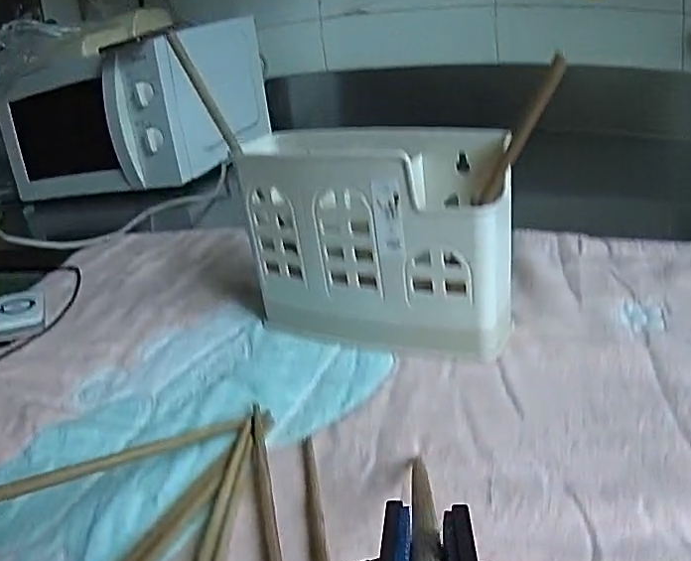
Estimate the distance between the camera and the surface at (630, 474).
Approx. 289 mm.

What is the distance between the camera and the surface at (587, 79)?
Approx. 979 mm.

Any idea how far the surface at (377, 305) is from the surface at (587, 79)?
Approx. 778 mm.

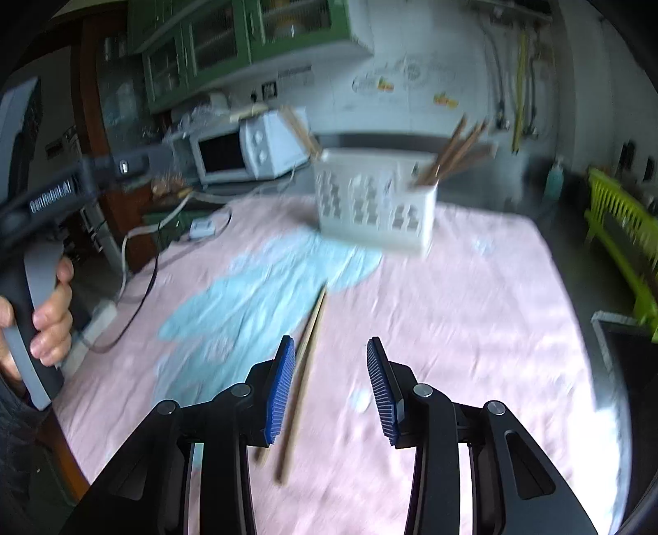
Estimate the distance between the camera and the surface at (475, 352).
Approx. 228 mm.

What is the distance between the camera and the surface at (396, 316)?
Approx. 287 mm.

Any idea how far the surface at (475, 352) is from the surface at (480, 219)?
Approx. 348 mm.

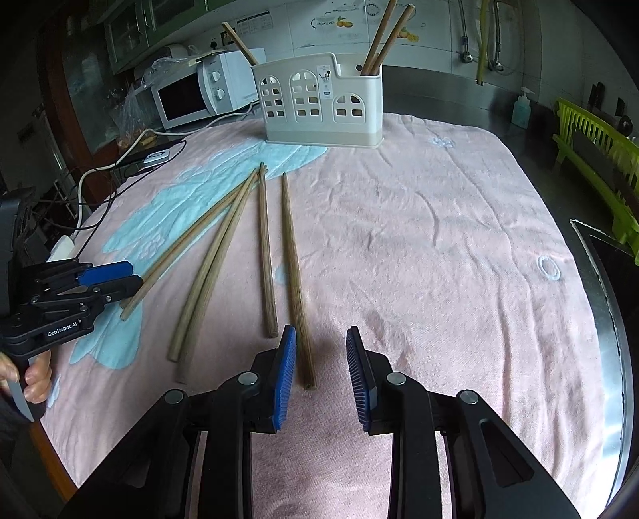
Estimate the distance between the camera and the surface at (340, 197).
Approx. 232 mm.

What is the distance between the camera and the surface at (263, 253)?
Approx. 191 mm.

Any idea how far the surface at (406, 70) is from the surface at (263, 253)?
Approx. 1008 mm.

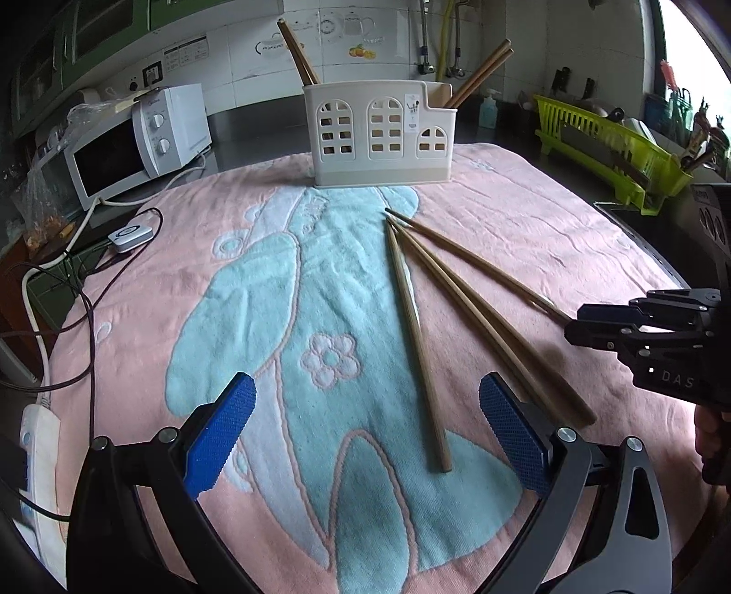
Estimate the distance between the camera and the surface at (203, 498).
Approx. 103 mm.

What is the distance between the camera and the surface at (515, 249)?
Approx. 251 mm.

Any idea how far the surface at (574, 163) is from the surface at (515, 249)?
Approx. 627 mm.

